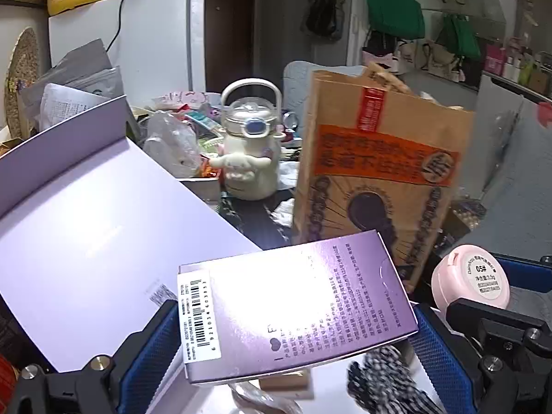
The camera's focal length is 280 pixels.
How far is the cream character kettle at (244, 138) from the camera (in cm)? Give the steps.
True span ≈ 8.7 cm
Opposite edges: (224, 136), (280, 143)
Apparent span = √((280 − 224)² + (143 − 136)²) = 56 px
Distance from the camera = focal length × true span / apparent span = 280 × 8.7 / 56 = 43.5 cm
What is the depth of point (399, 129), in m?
0.21
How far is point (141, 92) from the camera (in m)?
0.71
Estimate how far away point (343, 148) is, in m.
0.22
